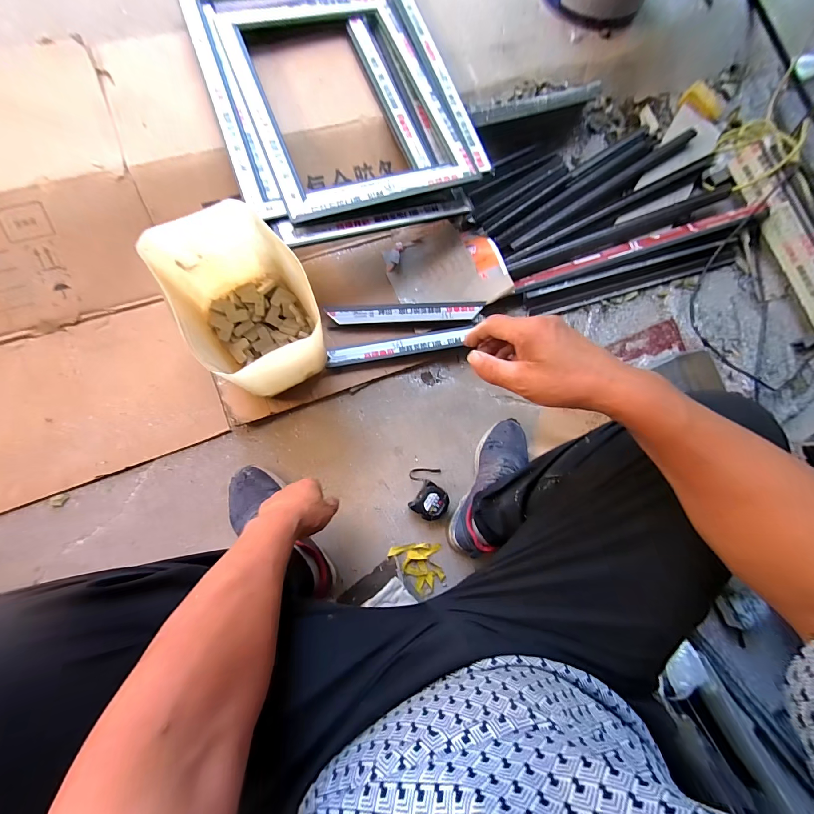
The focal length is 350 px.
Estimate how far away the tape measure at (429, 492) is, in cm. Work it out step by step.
Opposite edges: (428, 468), (428, 521)
True size: about 10.9 cm
Size in pixels = 521 - 468 = 53 px
Distance = focal length * true size / size in pixels = 350 * 10.9 / 53 = 72.0 cm
